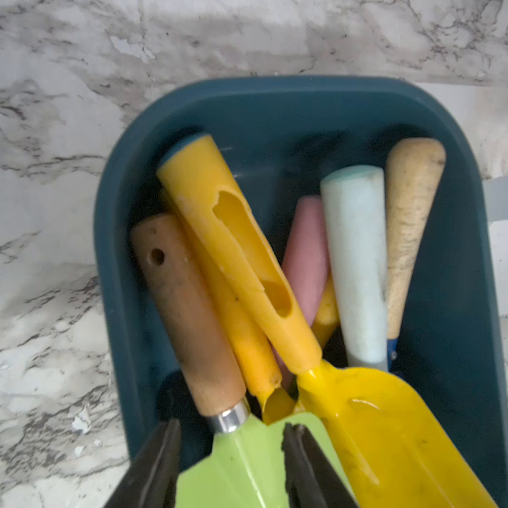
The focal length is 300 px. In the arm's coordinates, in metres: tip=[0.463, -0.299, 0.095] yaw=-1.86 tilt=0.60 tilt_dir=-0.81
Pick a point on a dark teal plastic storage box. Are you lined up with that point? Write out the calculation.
Dark teal plastic storage box: at (449, 319)
Where the gripper would land if lowered straight down: (208, 406)
Gap right in the picture ≈ 0.123 m
Gap up in the picture ≈ 0.028 m
Picture right, in the arm's axes = (cos(yaw), sin(yaw)) = (cos(-1.86), sin(-1.86)) = (-0.285, -0.958)
Picture up, in the arm's axes = (-sin(yaw), cos(yaw)) = (0.958, -0.285)
Move = gap right * picture right + gap up * picture up = 0.123 * (-0.285, -0.958) + 0.028 * (0.958, -0.285) = (-0.008, -0.126) m
New position = tip + move = (0.463, -0.299) + (-0.008, -0.126) = (0.455, -0.425) m
Distance to move = sqrt((-0.008)^2 + (-0.126)^2) = 0.126 m
Lined up (within 0.02 m)? 0.126 >= 0.02, so no
